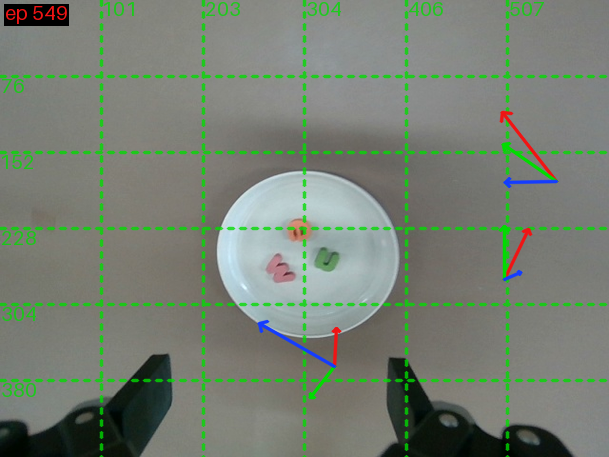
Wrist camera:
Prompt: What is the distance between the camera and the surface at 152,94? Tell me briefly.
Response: 15.1 inches.

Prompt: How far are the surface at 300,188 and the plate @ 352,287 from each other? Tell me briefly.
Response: roughly 5.1 inches

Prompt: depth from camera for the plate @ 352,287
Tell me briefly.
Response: Roughly 16.9 inches.

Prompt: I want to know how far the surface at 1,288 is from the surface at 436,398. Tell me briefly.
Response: My estimate is 23.3 inches.

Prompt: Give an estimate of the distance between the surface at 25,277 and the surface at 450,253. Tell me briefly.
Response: Approximately 20.9 inches.

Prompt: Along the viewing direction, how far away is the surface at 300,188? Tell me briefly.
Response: Roughly 15.6 inches from the viewpoint.

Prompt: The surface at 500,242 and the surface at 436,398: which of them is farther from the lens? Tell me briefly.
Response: The farther one is the surface at 436,398.

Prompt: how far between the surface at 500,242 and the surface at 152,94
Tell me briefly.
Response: 16.0 inches or so.

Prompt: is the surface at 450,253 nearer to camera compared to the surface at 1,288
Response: yep

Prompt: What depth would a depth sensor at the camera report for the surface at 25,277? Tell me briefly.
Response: Roughly 18.6 inches.

